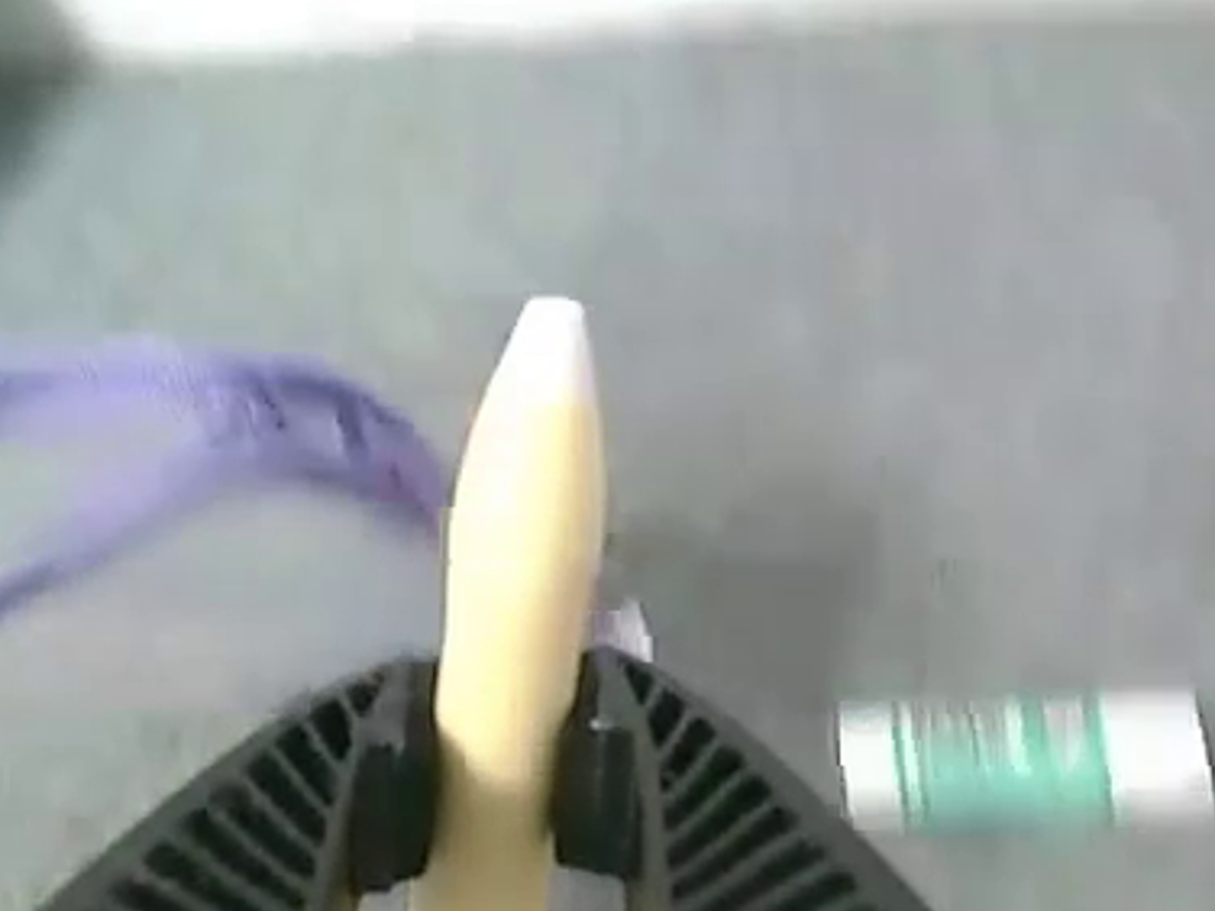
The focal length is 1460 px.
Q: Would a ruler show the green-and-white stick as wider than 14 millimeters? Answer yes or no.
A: Yes.
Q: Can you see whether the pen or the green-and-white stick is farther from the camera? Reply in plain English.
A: Comparing how far the pen and the green-and-white stick are from the camera, the farther is the green-and-white stick.
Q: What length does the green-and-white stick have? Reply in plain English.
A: The longest side of the green-and-white stick is approximately 83 millimeters.
